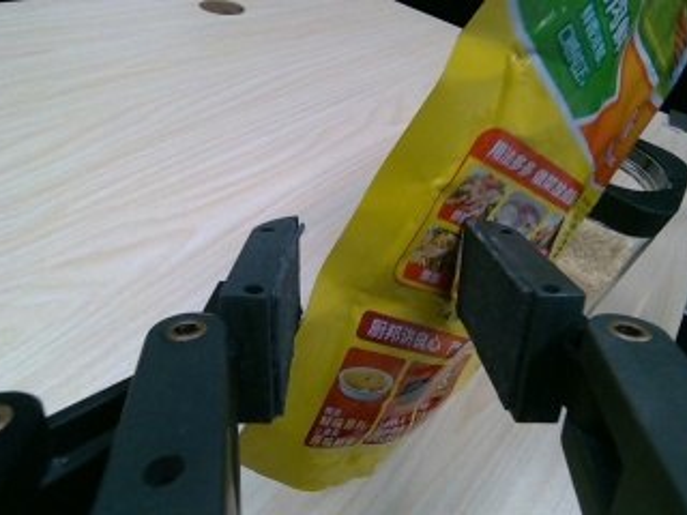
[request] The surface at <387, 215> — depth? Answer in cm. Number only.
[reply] 9.7
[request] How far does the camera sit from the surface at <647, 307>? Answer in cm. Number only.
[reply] 27.6
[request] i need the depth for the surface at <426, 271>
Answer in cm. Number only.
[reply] 10.3
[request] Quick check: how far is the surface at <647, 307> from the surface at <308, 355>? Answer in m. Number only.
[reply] 0.257
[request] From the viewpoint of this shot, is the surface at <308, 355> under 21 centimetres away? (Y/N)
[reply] Y
